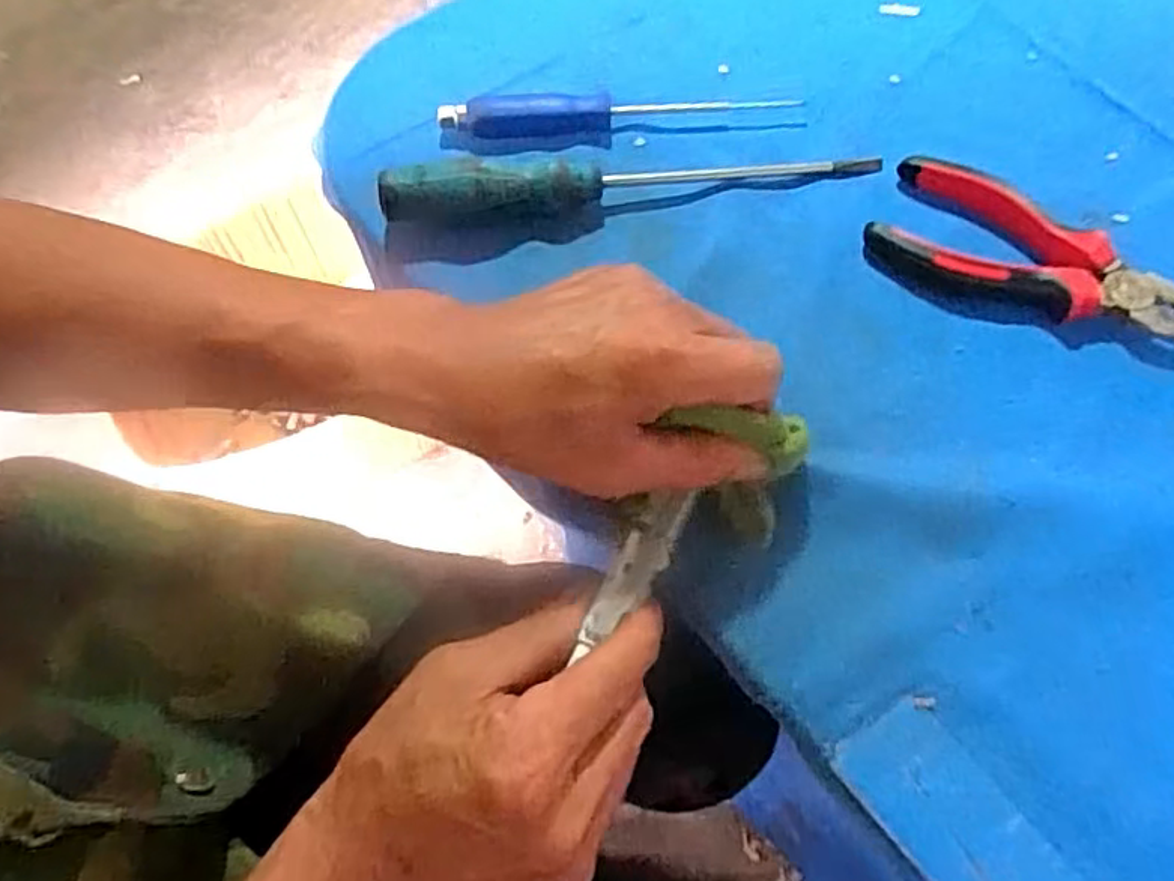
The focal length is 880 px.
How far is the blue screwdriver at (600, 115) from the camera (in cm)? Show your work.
Edge pixels: (437, 122), (799, 101)
True span parallel to the image plane ≈ 19.4 cm
Span in the image = √((799 − 437)² + (122 − 101)²) = 363 px
Depth = focal length × true span ÷ span in the image = 880 × 19.4 ÷ 363 = 47.0 cm
